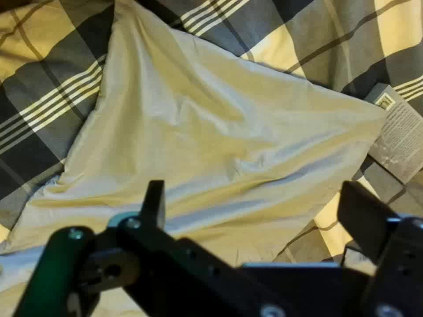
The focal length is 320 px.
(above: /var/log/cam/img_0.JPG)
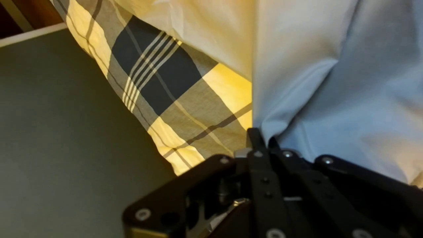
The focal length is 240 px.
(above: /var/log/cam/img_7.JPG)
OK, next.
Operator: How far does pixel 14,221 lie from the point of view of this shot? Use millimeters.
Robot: Its depth is about 774 mm.
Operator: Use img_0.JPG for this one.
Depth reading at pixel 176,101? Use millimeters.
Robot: Its depth is about 518 mm.
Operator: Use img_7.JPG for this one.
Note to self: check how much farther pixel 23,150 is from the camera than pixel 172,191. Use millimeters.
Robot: Something like 784 mm.
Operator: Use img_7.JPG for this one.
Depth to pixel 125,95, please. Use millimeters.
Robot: Depth: 579 mm.
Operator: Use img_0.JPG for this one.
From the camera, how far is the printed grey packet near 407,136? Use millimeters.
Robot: Roughly 623 mm from the viewpoint.
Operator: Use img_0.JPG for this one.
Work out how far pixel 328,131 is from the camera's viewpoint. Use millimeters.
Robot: 584 mm from the camera.
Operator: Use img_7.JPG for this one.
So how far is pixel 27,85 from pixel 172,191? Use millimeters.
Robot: Looks like 1181 mm.
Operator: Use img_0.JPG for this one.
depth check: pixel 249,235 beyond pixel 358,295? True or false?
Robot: true
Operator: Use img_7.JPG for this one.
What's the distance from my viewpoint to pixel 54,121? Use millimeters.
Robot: I'd estimate 965 mm.
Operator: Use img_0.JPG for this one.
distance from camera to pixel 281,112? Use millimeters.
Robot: Its depth is about 566 mm.
